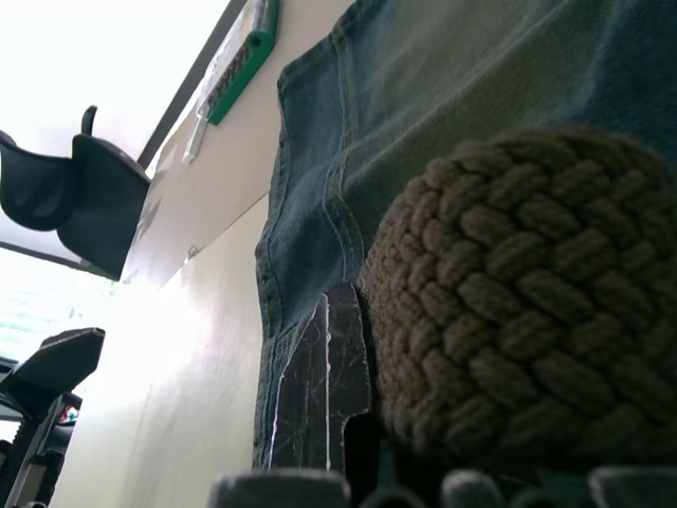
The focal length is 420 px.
**Question:** How far back from the lens is the braid at [519, 307] in cm?
**Answer:** Roughly 6.3 cm

**Question:** Can you tell me which is farther away, the spot at [83, 126] or the spot at [421, 203]?
**Answer:** The spot at [83, 126]

**Question:** Are the camera and the spot at [166, 415] separated by more than 20 cm?
**Answer:** Yes

**Question:** What's the depth of the spot at [46, 413] in this frame in cm?
**Answer:** Roughly 22.2 cm

**Question:** The spot at [162, 478] is how far from the braid at [519, 307] in cm?
**Answer:** Roughly 30.4 cm

**Question:** Which is closer to where the photo was taken from, the spot at [271, 284] or the spot at [152, 352]?
**Answer:** The spot at [271, 284]

**Question:** Estimate the distance from the camera to the spot at [162, 478]. (in cm)
**Answer:** Roughly 28.3 cm

**Question:** How far does the spot at [152, 352] sit from the spot at [46, 413] in cm?
**Answer:** Roughly 19.0 cm

